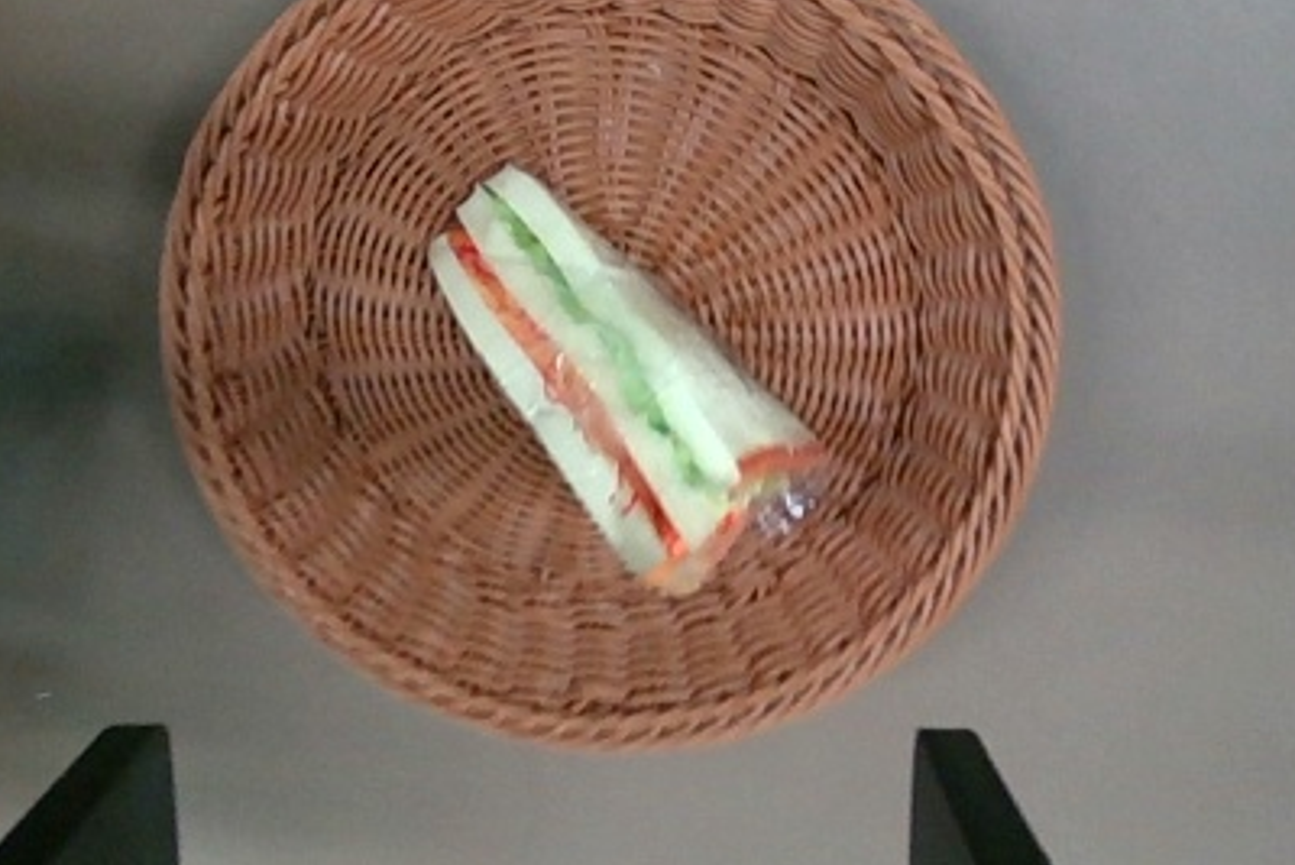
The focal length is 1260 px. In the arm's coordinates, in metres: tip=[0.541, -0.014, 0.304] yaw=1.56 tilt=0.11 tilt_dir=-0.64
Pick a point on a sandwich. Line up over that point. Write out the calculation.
Sandwich: pixel (619, 383)
Where the gripper would land: (650, 329)
Gap right in the image ≈ -0.009 m
Gap up in the image ≈ -0.013 m
Image right, in the arm's axes = (cos(yaw), sin(yaw)) = (cos(1.56), sin(1.56)) = (0.011, 1.000)
Image up, in the arm's axes = (-sin(yaw), cos(yaw)) = (-1.000, 0.011)
Move = gap right * image right + gap up * image up = -0.009 * (0.011, 1.000) + (-0.013) * (-1.000, 0.011) = (0.013, -0.009) m
Target = tip + move = (0.541, -0.014) + (0.013, -0.009) = (0.554, -0.023) m
Length of the move = sqrt(0.013^2 + (-0.009)^2) = 0.016 m
Lined up already (within 0.02 m)? 0.016 < 0.02, so yes
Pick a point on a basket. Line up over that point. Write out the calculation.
Basket: pixel (901, 137)
Where the gripper would land: (650, 329)
Gap right in the image ≈ 0.078 m
Gap up in the image ≈ 0.052 m
Image right, in the arm's axes = (cos(yaw), sin(yaw)) = (cos(1.56), sin(1.56)) = (0.011, 1.000)
Image up, in the arm's axes = (-sin(yaw), cos(yaw)) = (-1.000, 0.011)
Move = gap right * image right + gap up * image up = 0.078 * (0.011, 1.000) + 0.052 * (-1.000, 0.011) = (-0.051, 0.079) m
Target = tip + move = (0.541, -0.014) + (-0.051, 0.079) = (0.490, 0.065) m
Length of the move = sqrt((-0.051)^2 + 0.079^2) = 0.094 m
Lined up already (within 0.02 m)? 0.094 >= 0.02, so no
